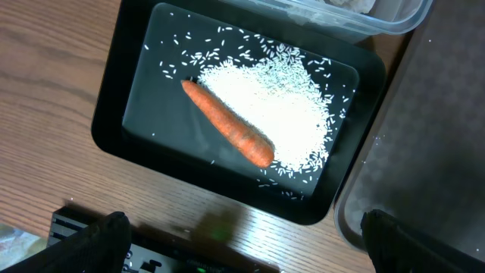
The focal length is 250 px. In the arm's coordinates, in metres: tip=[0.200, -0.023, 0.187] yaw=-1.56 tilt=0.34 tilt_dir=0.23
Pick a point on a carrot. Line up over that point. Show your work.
Carrot: pixel (251, 145)
Where the gripper would land: (255, 148)
Offset right in the image ≈ -0.004 m
Offset up in the image ≈ 0.004 m
Image right, in the arm's axes = (cos(yaw), sin(yaw)) = (cos(-1.56), sin(-1.56)) = (0.011, -1.000)
Image up, in the arm's axes = (-sin(yaw), cos(yaw)) = (1.000, 0.011)
Move = offset right × image right + offset up × image up = -0.004 × (0.011, -1.000) + 0.004 × (1.000, 0.011) = (0.004, 0.004) m
Target = tip + move = (0.200, -0.023) + (0.004, 0.004) = (0.204, -0.019) m
Length of the move = √(0.004² + 0.004²) = 0.006 m
Lined up to begin with (within 0.02 m)? 0.006 < 0.02, so yes
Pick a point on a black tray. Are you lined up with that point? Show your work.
Black tray: pixel (123, 137)
Where the gripper would land: (255, 148)
Offset right in the image ≈ -0.164 m
Offset up in the image ≈ 0.006 m
Image right, in the arm's axes = (cos(yaw), sin(yaw)) = (cos(-1.56), sin(-1.56)) = (0.011, -1.000)
Image up, in the arm's axes = (-sin(yaw), cos(yaw)) = (1.000, 0.011)
Move = offset right × image right + offset up × image up = -0.164 × (0.011, -1.000) + 0.006 × (1.000, 0.011) = (0.004, 0.164) m
Target = tip + move = (0.200, -0.023) + (0.004, 0.164) = (0.204, 0.141) m
Length of the move = √(0.004² + 0.164²) = 0.164 m
Lined up (within 0.02 m)? 0.164 ≥ 0.02, so no
